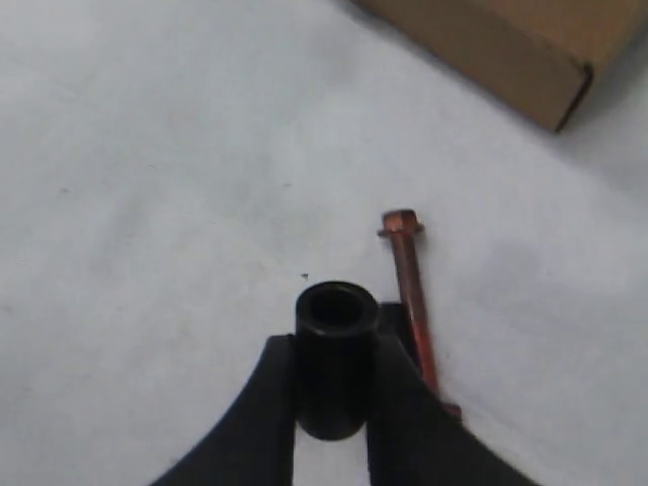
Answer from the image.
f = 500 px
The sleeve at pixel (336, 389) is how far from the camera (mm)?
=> 104
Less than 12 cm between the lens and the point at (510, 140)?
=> no
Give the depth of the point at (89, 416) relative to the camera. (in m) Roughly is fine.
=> 0.22
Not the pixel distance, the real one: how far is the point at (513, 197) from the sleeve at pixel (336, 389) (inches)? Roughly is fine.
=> 5
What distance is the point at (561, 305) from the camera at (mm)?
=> 194
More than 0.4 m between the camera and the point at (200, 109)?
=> no
